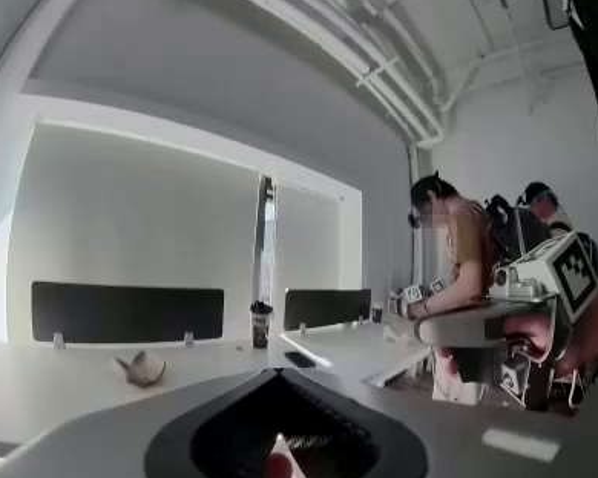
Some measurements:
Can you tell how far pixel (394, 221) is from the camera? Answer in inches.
92.8 in

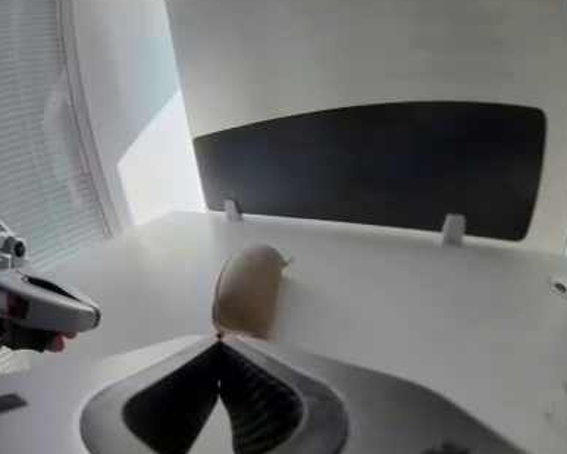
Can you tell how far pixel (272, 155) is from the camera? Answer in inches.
19.6 in

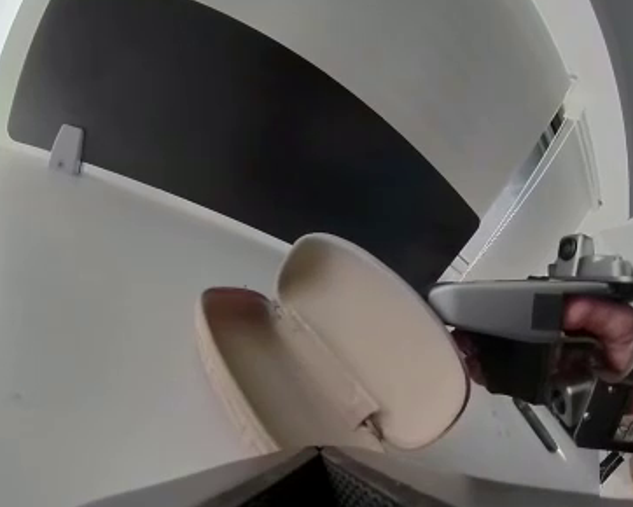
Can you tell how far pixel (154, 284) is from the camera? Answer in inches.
8.1 in

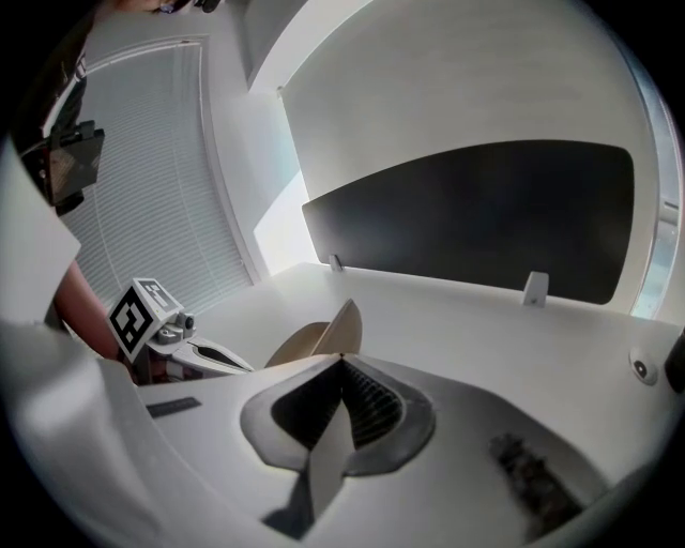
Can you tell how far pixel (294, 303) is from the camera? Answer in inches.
17.3 in

